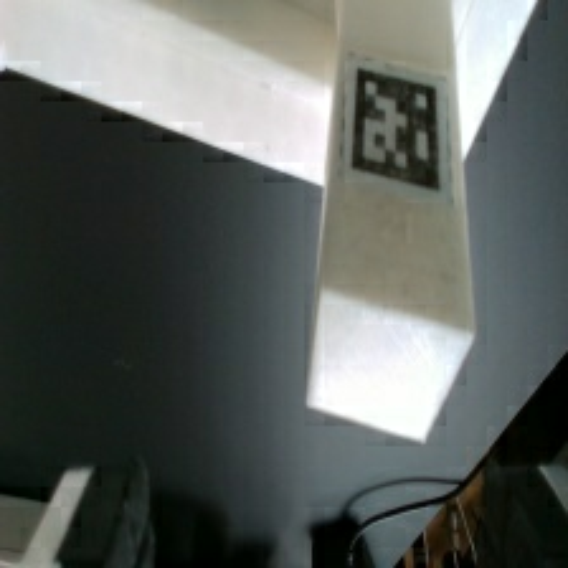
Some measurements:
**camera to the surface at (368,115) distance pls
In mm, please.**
97

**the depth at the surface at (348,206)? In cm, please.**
8.7

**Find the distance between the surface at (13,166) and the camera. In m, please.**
0.195

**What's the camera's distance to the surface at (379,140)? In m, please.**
0.094

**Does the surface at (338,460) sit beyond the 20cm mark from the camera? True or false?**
True.

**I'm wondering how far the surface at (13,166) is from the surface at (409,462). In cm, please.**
29.3

